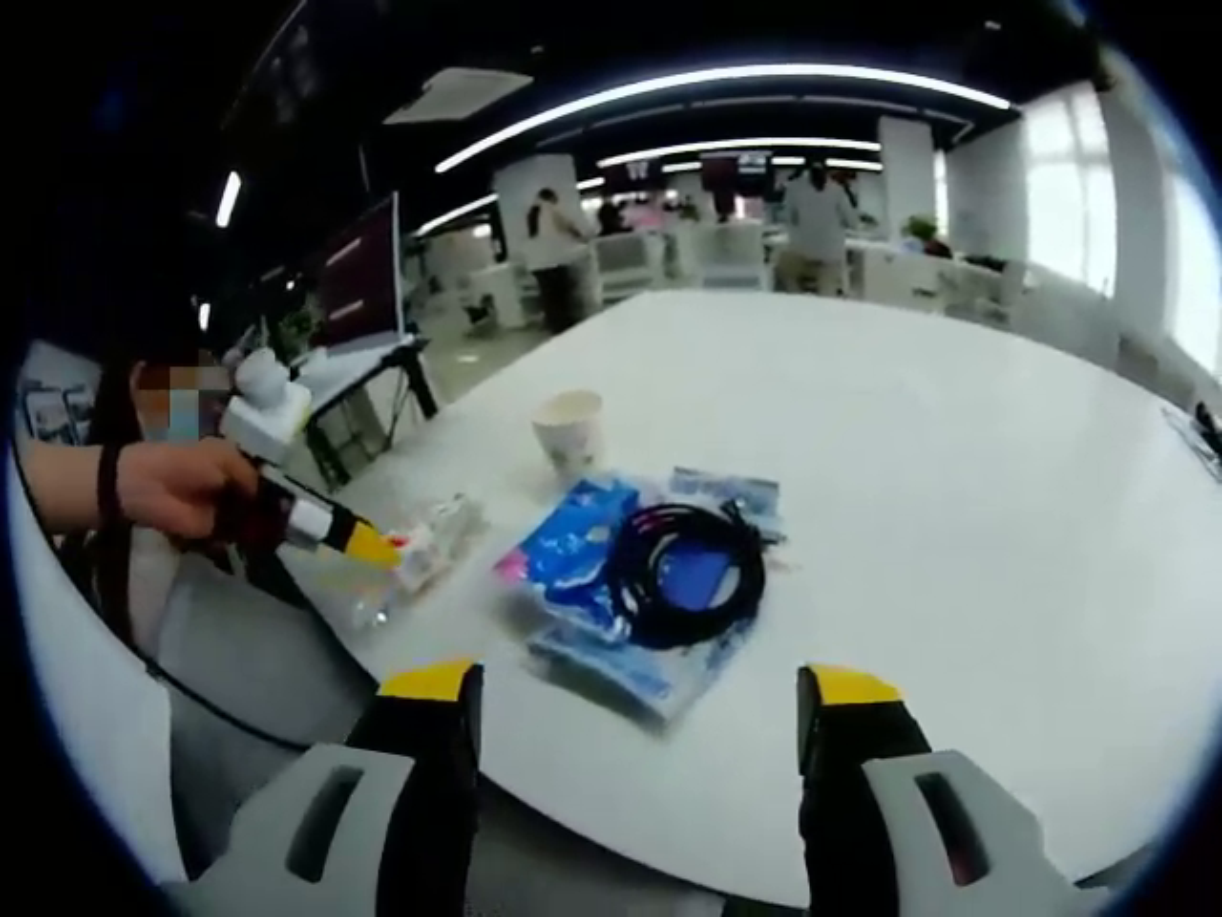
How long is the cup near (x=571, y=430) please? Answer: Estimated 8.8 centimetres.
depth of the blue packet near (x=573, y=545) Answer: The camera is 30.9 centimetres from the blue packet near (x=573, y=545).
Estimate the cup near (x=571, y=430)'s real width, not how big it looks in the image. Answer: I'd put it at 6.0 centimetres.
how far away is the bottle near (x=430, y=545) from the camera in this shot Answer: Somewhere near 31.4 centimetres.
